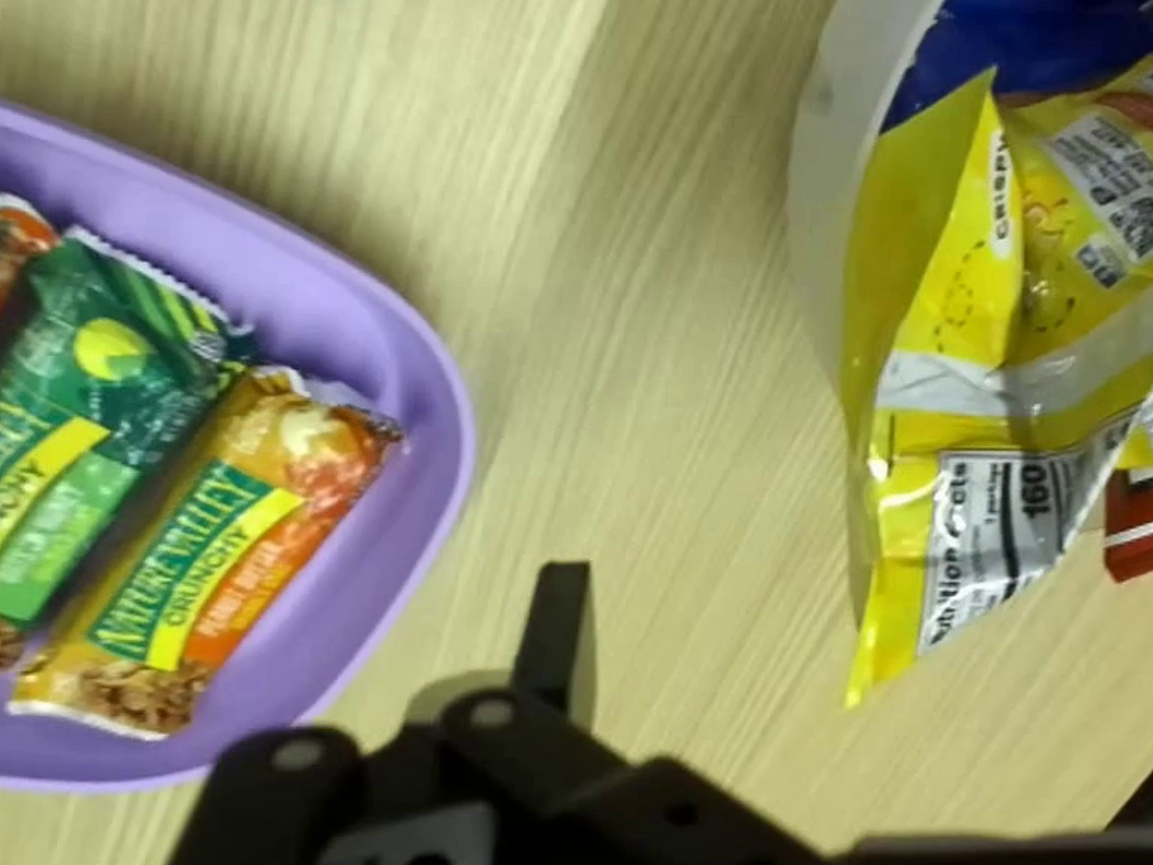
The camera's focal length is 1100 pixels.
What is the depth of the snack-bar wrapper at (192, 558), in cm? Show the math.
True size ≈ 3.9 cm
Edge pixels: (149, 526), (263, 611)
Size in the image = √((263 − 149)² + (611 − 526)²) = 142 px
Depth = focal length × true size ÷ size in the image = 1100 × 3.9 ÷ 142 = 30.2 cm
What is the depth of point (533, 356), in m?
0.322
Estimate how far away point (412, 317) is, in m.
0.273
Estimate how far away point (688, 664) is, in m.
0.429
